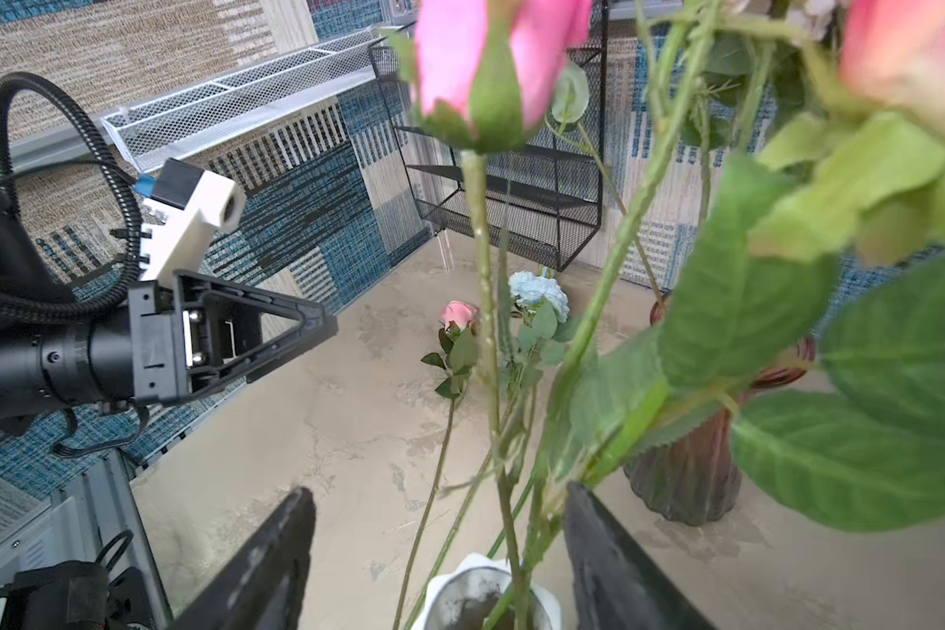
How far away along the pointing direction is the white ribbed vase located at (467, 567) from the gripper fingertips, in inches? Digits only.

1.9

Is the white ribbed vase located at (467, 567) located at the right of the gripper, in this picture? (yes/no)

yes

